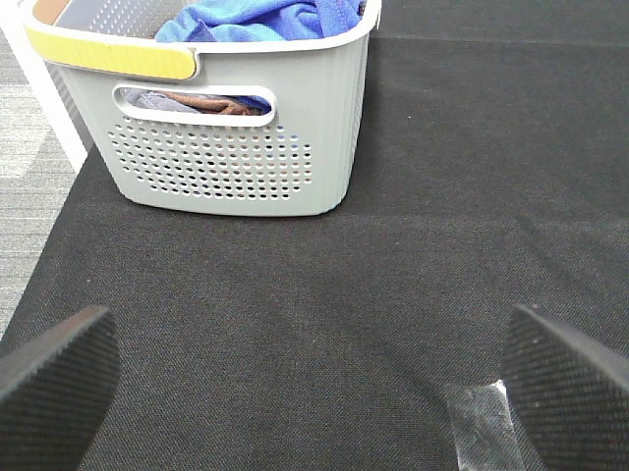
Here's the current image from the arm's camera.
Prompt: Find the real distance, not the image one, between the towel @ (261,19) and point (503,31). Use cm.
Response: 35.6

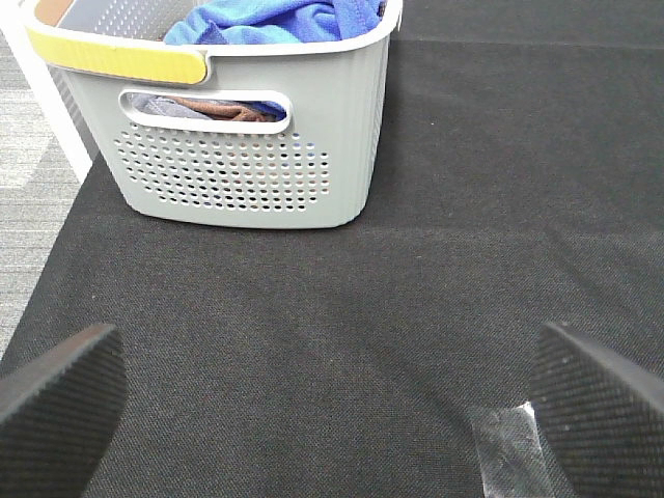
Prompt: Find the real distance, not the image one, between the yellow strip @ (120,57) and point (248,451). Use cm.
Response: 27.1

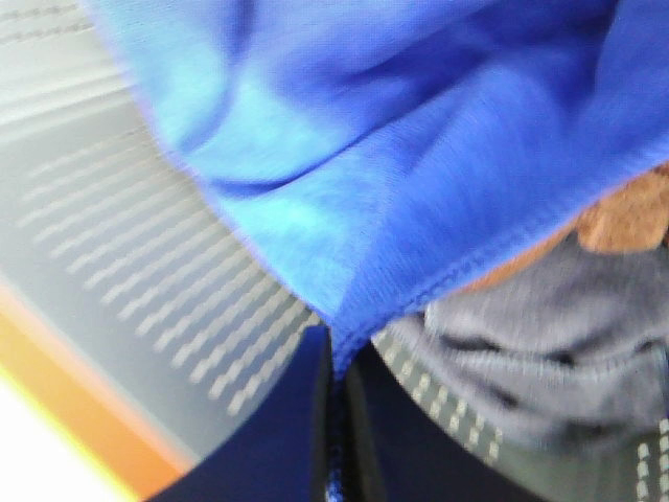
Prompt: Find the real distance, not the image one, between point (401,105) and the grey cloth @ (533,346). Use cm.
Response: 11.1

